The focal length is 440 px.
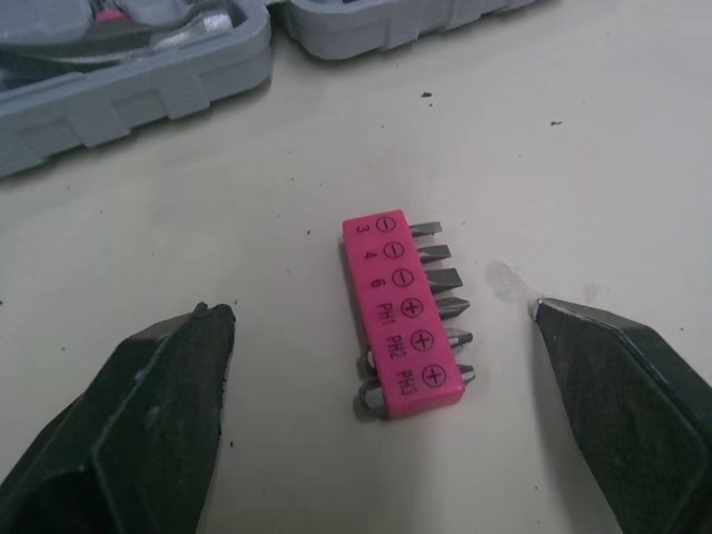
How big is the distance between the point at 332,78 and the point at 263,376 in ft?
0.34

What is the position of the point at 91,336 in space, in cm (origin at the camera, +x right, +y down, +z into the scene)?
(-6.3, 1.7, 10.1)

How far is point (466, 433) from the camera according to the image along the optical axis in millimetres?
87

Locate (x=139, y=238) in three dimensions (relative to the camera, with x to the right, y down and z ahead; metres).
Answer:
(-0.059, -0.007, 0.116)

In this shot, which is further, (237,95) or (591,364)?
(237,95)

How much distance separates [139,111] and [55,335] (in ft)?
0.22

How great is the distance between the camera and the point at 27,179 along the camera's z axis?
12.7cm

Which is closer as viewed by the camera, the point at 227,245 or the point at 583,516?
the point at 583,516

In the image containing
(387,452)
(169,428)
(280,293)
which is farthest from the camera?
(280,293)

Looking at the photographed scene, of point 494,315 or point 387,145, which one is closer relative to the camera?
point 494,315

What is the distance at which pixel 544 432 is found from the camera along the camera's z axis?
3.41 inches

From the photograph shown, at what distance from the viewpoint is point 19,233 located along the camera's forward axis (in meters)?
0.12

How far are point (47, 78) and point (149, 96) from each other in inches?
1.38

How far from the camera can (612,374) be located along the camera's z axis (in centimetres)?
7.1

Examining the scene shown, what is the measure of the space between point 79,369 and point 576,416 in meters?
0.11

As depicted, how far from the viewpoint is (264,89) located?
0.14 meters

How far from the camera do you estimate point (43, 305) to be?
0.346 feet

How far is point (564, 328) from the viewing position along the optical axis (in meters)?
0.09

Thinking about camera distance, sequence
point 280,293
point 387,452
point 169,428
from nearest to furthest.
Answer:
point 169,428 → point 387,452 → point 280,293

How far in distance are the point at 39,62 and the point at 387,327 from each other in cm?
13.3

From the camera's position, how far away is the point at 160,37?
0.445ft

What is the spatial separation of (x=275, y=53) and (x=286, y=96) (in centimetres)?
2.3

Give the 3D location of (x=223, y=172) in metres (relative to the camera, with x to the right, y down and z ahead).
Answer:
(-0.040, -0.026, 0.127)
